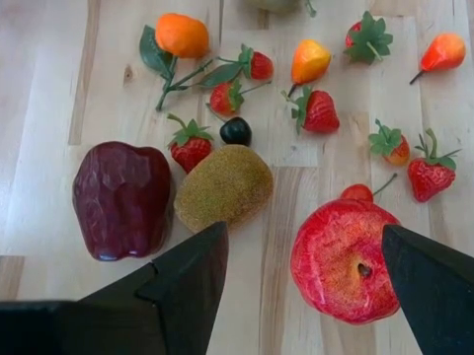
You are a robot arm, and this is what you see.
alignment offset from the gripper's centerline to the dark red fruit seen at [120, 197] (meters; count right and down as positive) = [-0.112, +0.026]
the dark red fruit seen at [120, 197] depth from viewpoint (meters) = 0.207
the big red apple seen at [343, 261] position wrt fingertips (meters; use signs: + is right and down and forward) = [+0.027, +0.051, +0.060]
